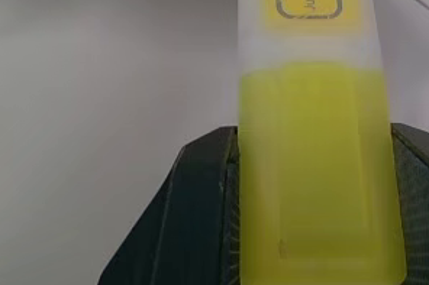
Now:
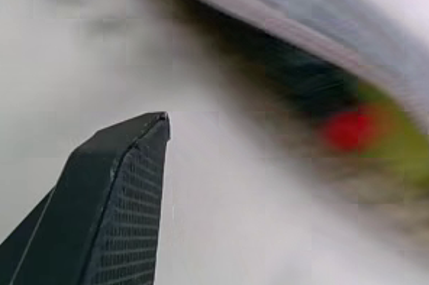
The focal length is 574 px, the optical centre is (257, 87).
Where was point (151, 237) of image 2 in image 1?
on the gripper
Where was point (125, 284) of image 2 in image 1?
on the gripper
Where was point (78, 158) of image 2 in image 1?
on the gripper
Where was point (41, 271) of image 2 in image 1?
on the gripper
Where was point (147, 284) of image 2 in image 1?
on the gripper
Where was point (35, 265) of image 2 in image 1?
on the gripper
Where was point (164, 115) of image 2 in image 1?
on the gripper
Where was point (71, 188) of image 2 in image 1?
on the gripper
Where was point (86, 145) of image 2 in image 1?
on the gripper
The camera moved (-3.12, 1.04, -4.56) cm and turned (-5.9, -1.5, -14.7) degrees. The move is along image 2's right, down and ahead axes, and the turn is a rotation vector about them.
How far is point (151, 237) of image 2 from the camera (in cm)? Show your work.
Match in image 1: it moves with the camera, so can't triangulate
Estimated depth ≈ 8.5 cm
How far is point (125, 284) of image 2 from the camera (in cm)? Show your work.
Match in image 1: it moves with the camera, so can't triangulate
Estimated depth ≈ 7.2 cm
